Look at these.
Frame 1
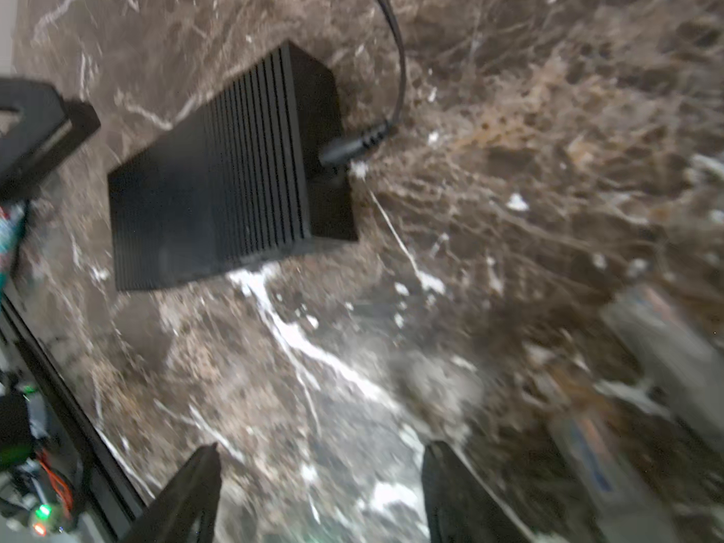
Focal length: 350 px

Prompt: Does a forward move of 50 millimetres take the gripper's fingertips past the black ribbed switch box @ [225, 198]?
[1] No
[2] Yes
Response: [1] No

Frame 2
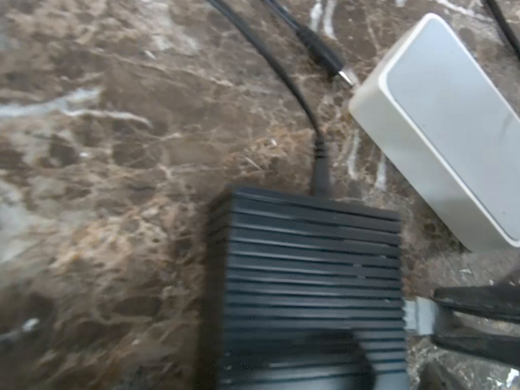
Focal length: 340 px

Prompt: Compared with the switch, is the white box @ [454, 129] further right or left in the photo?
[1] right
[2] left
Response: [1] right

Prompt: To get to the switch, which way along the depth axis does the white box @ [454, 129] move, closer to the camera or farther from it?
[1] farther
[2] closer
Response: [2] closer

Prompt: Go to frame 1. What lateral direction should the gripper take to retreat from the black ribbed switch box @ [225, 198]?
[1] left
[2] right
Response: [2] right

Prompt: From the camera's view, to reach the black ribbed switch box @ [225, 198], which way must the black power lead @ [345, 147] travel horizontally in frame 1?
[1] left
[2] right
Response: [1] left

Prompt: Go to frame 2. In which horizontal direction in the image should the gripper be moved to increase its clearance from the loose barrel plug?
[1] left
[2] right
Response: [1] left

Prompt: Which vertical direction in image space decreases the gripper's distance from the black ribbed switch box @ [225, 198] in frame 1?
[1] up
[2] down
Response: [1] up

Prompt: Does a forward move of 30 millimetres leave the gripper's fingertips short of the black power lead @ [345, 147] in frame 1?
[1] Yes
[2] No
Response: [1] Yes

